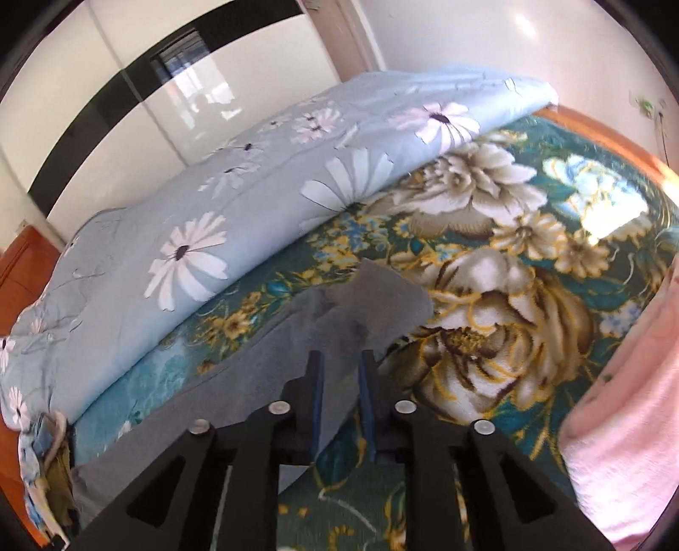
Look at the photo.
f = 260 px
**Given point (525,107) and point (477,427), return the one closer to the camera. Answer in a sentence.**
That's point (477,427).

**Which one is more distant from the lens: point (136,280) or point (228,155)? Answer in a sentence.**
The farther one is point (228,155).

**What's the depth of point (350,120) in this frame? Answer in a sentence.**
Its depth is about 43.6 centimeters.

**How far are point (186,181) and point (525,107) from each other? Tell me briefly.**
Close to 104.8 centimeters.

